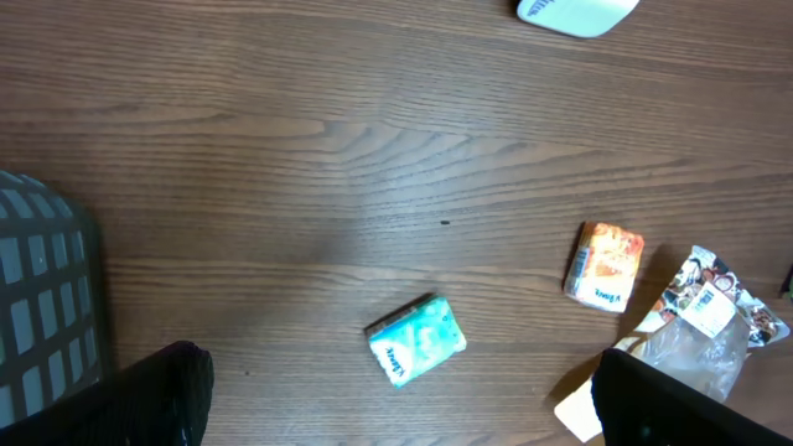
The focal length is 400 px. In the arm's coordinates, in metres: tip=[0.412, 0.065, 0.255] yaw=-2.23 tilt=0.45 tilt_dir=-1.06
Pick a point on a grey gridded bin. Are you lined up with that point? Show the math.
Grey gridded bin: pixel (53, 330)
Spot straight below the gripper: (341, 250)
Gap right in the picture ≈ -0.170 m
Gap up in the picture ≈ -0.035 m
Picture right, in the arm's axes = (cos(yaw), sin(yaw)) = (cos(-2.23), sin(-2.23)) = (-0.612, -0.790)
Picture up, in the arm's axes = (-sin(yaw), cos(yaw)) = (0.790, -0.612)
Move = gap right × picture right + gap up × picture up = -0.170 × (-0.612, -0.790) + (-0.035) × (0.790, -0.612) = (0.076, 0.156) m
New position = tip + move = (0.412, 0.065) + (0.076, 0.156) = (0.488, 0.221) m
Length of the move = √(0.076² + 0.156²) = 0.174 m
Lined up (within 0.02 m)? 0.174 ≥ 0.02, so no
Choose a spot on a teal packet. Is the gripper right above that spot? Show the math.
Teal packet: pixel (416, 338)
Spot straight below the gripper: (341, 250)
Gap right in the picture ≈ 0.062 m
Gap up in the picture ≈ -0.072 m
Picture right, in the arm's axes = (cos(yaw), sin(yaw)) = (cos(-2.23), sin(-2.23)) = (-0.612, -0.790)
Picture up, in the arm's axes = (-sin(yaw), cos(yaw)) = (0.790, -0.612)
Move = gap right × picture right + gap up × picture up = 0.062 × (-0.612, -0.790) + (-0.072) × (0.790, -0.612) = (-0.095, -0.005) m
New position = tip + move = (0.412, 0.065) + (-0.095, -0.005) = (0.317, 0.060) m
Length of the move = √((-0.095)² + (-0.005)²) = 0.095 m
Lined up (within 0.02 m)? 0.095 ≥ 0.02, so no
